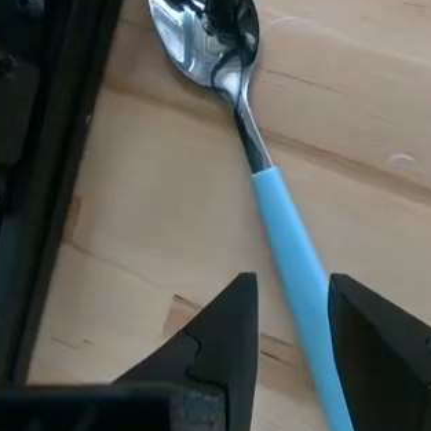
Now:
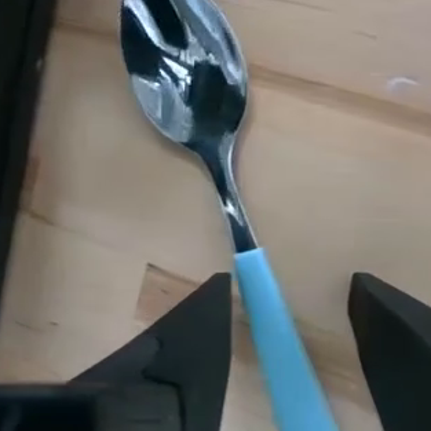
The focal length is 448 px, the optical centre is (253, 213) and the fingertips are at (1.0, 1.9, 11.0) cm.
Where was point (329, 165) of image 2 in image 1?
[336, 220]
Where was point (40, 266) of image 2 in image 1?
[77, 290]
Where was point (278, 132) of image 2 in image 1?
[295, 190]
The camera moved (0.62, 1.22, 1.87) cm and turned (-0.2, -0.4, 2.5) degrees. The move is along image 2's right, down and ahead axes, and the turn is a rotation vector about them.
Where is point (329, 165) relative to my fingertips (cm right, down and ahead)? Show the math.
In image 1: (336, 220)
Lens distortion: small
Without the rotation = (336, 220) rotated by (0.2, 0.4, -2.5) degrees = (339, 215)
Shift in y = 215 - 165 = 50 px
Pixels from centre = 215 - 213 = 2 px
Depth = (focal length * move down - pixels from centre * move ahead) / shift = (448 * 1.22 - 2 * 1.87) / 50 = (546.56 - 3.74) / 50 = 542.82 / 50 = 10.9 cm
Right of the camera = (x - centre x) * depth / focal length = (329 - 253) * 10.9 / 448 = 1.8 cm
Down from the camera = (y - centre y) * depth / focal length = (165 - 213) * 10.9 / 448 = -1.2 cm
Offset = (right, down, depth) - fingertips = (1.8, -1.2, 10.9) - (1.0, 1.9, 11.0) = (0.8, -3.1, -0.1) cm
Between the fingers? no
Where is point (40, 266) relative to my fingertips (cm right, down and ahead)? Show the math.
In image 1: (77, 290)
Lens distortion: small
Without the rotation = (77, 290) rotated by (0.2, 0.4, -2.5) degrees = (84, 296)
Shift in x = 84 - 40 = 44 px
Pixels from centre = 84 - 253 = -169 px
Depth = (focal length * move right - pixels from centre * move ahead) / shift = (448 * 0.62 - (-169) * 1.87) / 44 = (277.76 - (-316.03)) / 44 = 593.79 / 44 = 13.5 cm
Right of the camera = (x - centre x) * depth / focal length = (40 - 253) * 13.5 / 448 = -6.4 cm
Down from the camera = (y - centre y) * depth / focal length = (266 - 213) * 13.5 / 448 = 1.6 cm
Offset = (right, down, depth) - fingertips = (-6.4, 1.6, 13.5) - (1.0, 1.9, 11.0) = (-7.4, -0.3, 2.5) cm
Between the fingers? no
